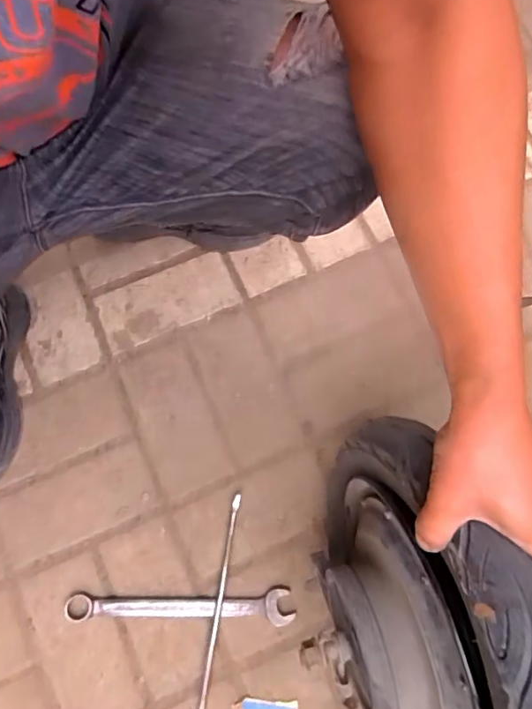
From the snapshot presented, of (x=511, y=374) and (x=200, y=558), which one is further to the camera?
(x=200, y=558)

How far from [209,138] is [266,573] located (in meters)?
0.49

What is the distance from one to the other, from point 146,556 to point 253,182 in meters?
0.47

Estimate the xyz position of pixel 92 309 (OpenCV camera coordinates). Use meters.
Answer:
(-0.235, -0.062, 0.710)

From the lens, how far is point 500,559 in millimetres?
330

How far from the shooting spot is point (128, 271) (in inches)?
28.72

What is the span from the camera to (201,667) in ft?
2.02

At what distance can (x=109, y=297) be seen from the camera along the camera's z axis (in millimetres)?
715

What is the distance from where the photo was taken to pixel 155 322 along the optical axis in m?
0.71

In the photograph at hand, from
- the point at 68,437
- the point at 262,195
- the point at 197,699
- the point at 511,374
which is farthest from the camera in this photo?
the point at 68,437

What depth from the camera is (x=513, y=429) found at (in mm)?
319

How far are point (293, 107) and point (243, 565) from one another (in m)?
0.51

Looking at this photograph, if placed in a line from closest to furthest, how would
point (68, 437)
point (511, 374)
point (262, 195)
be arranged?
point (511, 374), point (262, 195), point (68, 437)

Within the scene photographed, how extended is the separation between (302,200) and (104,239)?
1.355 feet

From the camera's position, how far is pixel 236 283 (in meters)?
0.73

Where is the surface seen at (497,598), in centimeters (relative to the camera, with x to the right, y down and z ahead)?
(13.8, 14.6, 32.1)

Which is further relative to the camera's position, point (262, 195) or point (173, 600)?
point (173, 600)

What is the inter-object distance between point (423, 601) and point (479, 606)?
0.08 meters

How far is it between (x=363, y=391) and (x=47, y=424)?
1.351ft

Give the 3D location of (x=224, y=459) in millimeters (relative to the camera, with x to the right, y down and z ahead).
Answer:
(-52, 132, 664)

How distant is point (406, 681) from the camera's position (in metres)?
0.41

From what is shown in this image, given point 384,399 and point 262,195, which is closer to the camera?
point 262,195

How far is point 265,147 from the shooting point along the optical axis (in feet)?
1.19
